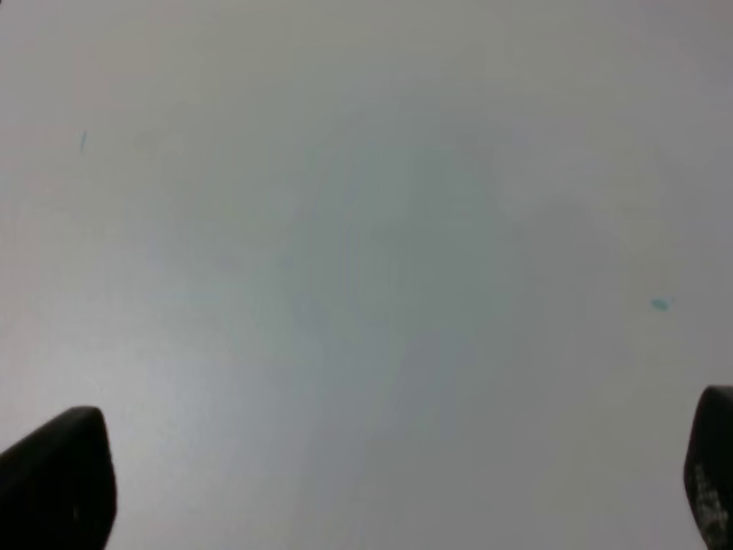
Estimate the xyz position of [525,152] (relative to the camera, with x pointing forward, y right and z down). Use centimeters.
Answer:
(42.3, 9.3, -7.7)

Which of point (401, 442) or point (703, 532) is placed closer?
point (703, 532)

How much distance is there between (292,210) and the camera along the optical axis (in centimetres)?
40.9

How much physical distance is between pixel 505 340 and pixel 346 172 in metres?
0.137

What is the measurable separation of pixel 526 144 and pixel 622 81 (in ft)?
0.260

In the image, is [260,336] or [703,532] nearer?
[703,532]

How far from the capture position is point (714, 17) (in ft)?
1.525

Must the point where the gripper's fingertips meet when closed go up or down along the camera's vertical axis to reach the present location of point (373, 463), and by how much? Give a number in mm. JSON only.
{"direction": "down", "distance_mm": 62}

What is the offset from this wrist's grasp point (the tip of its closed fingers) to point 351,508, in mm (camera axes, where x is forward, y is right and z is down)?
(211, -14, 80)

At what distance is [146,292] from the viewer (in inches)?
15.19

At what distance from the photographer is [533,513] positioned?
338mm

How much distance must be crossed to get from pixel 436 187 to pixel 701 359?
17.3 centimetres

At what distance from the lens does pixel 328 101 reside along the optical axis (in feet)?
1.430

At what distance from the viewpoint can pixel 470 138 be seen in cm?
42.7

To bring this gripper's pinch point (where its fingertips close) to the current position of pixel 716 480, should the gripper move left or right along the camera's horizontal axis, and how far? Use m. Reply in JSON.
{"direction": "right", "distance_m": 0.041}

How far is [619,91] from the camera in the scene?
17.32 inches

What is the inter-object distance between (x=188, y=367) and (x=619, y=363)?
23.0cm

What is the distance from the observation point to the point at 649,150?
1.389ft

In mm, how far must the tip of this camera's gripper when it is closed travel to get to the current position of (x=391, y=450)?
234

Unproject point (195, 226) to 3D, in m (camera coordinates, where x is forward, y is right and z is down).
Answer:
(0.405, -0.103, -0.031)

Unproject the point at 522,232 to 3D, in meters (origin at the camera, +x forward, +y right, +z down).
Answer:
(0.404, 0.087, -0.027)

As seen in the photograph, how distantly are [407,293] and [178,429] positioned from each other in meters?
0.141

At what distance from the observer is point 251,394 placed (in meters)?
0.362

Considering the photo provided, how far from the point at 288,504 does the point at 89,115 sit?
26.5cm

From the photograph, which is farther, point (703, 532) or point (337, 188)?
point (337, 188)
